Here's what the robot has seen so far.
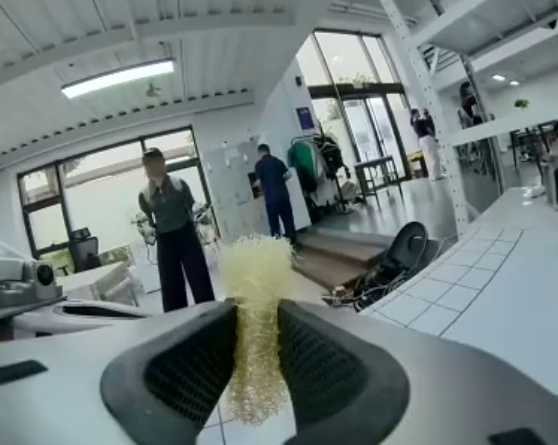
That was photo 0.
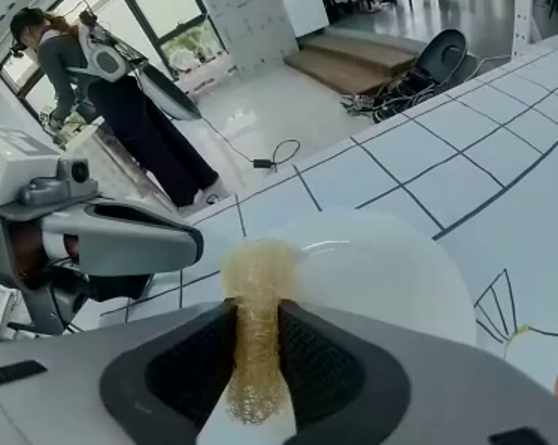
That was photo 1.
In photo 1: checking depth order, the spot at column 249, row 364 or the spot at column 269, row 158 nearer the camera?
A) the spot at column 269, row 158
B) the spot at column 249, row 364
B)
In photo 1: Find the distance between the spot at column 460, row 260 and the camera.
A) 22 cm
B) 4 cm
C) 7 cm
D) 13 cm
D)
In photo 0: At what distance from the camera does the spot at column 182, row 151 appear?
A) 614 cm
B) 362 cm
B)
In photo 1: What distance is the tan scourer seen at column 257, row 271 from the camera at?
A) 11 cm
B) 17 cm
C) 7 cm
A)
